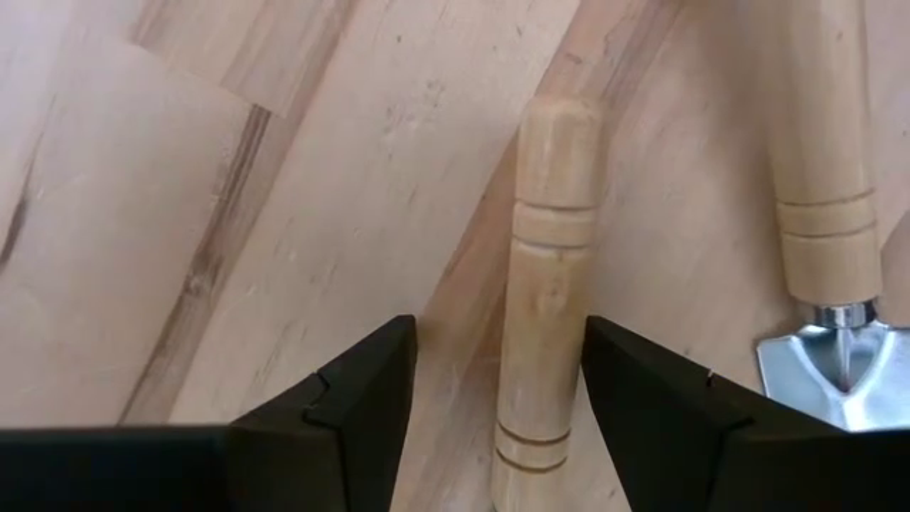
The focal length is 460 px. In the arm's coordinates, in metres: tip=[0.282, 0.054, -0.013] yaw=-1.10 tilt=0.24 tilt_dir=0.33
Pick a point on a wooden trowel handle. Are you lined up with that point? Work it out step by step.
Wooden trowel handle: pixel (811, 41)
Spot straight below the gripper: (501, 340)
Offset right in the picture ≈ 0.055 m
Offset up in the picture ≈ 0.061 m
Picture right, in the arm's axes = (cos(yaw), sin(yaw)) = (cos(-1.10), sin(-1.10)) = (0.454, -0.891)
Picture up, in the arm's axes = (-sin(yaw), cos(yaw)) = (0.891, 0.454)
Move = offset right · picture right + offset up · picture up = 0.055 · (0.454, -0.891) + 0.061 · (0.891, 0.454) = (0.079, -0.021) m
Target = tip + move = (0.282, 0.054) + (0.079, -0.021) = (0.361, 0.033) m
Distance to move = √(0.079² + (-0.021)²) = 0.082 m
Lined up (within 0.02 m)? 0.082 ≥ 0.02, so no
